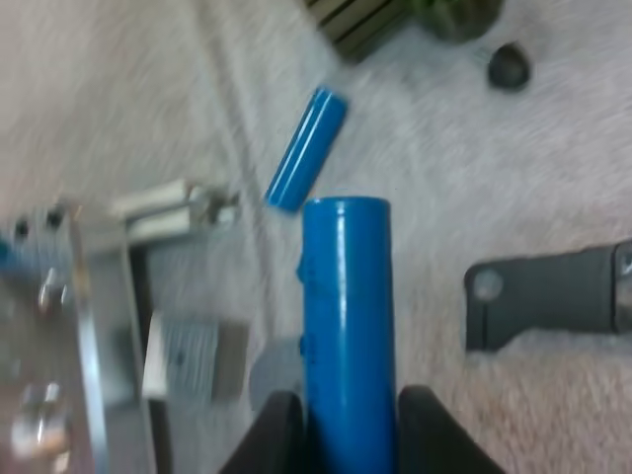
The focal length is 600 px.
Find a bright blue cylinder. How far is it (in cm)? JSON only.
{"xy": [346, 326], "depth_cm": 9.6}
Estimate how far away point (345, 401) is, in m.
0.094
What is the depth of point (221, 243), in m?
0.322
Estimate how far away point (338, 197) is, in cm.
9.8
